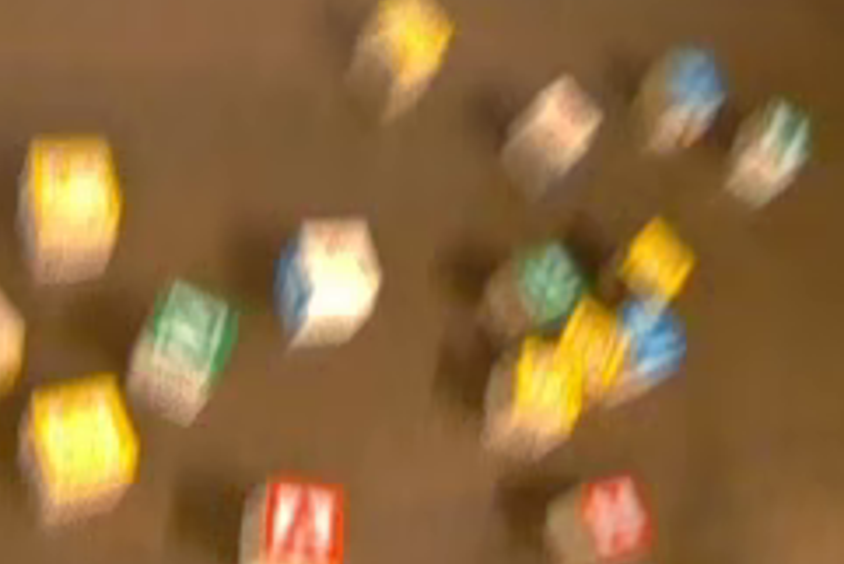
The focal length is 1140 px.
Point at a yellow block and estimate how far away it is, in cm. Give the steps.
Location: (78, 422)
Edge pixels: (69, 382), (95, 487)
Size in the image = sqrt((95 - 69)^2 + (487 - 382)^2) = 108 px
Physical size: about 3.8 cm
Distance from the camera = focal length * physical size / size in the image = 1140 * 3.8 / 108 = 40.1 cm
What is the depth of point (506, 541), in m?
0.502
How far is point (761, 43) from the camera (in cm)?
71.9
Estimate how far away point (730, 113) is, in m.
0.681
